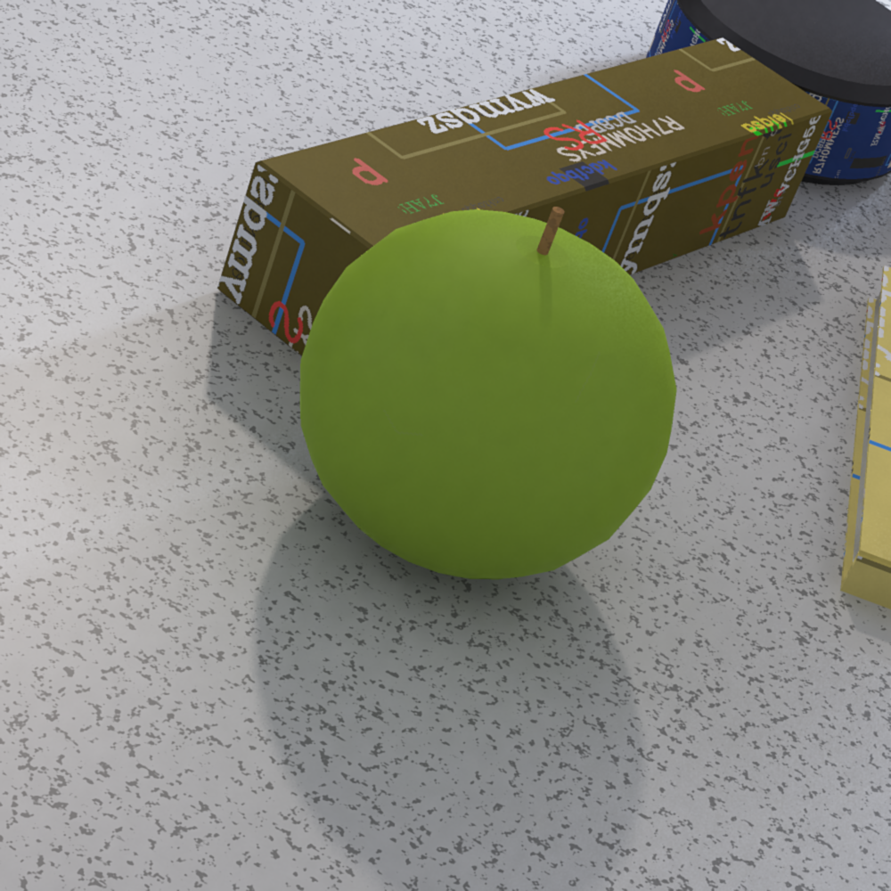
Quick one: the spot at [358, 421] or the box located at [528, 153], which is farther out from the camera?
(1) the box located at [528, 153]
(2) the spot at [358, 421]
1
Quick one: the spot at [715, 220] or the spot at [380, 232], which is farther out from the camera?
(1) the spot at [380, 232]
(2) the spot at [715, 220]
2
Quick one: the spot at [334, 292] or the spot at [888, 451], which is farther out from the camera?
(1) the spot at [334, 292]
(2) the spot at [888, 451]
2
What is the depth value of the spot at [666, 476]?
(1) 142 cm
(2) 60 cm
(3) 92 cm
2
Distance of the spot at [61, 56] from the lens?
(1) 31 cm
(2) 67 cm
2
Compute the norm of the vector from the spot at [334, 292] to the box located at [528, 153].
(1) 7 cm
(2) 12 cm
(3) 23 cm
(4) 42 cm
2
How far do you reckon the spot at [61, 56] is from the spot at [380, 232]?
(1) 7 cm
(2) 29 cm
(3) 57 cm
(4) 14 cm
4
